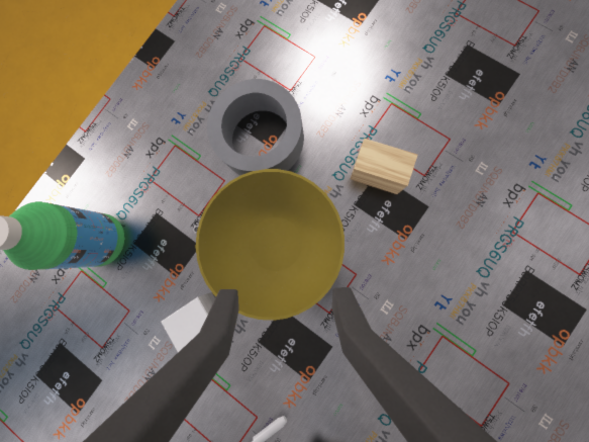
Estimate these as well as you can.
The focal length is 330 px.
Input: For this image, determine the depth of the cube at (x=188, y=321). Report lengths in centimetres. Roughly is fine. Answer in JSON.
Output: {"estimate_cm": 36}
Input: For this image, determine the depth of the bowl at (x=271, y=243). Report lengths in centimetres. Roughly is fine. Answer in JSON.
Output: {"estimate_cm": 40}
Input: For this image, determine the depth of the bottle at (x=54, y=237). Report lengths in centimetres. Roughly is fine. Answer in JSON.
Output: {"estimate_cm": 32}
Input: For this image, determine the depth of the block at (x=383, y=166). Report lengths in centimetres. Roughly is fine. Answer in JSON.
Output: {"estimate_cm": 35}
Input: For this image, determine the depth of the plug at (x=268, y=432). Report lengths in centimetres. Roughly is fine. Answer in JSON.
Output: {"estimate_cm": 38}
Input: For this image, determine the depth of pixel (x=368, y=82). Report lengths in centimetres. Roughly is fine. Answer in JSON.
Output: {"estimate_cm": 42}
